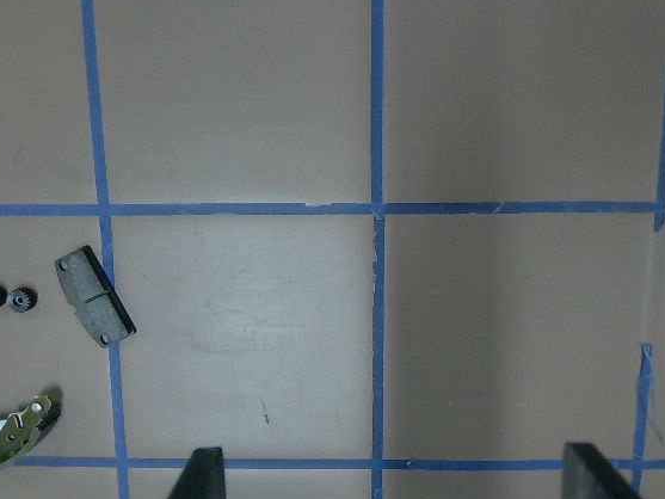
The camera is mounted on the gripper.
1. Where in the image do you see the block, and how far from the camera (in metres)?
[93, 310], 0.50 m
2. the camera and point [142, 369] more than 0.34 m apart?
yes
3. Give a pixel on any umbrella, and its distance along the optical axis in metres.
no umbrella in this image
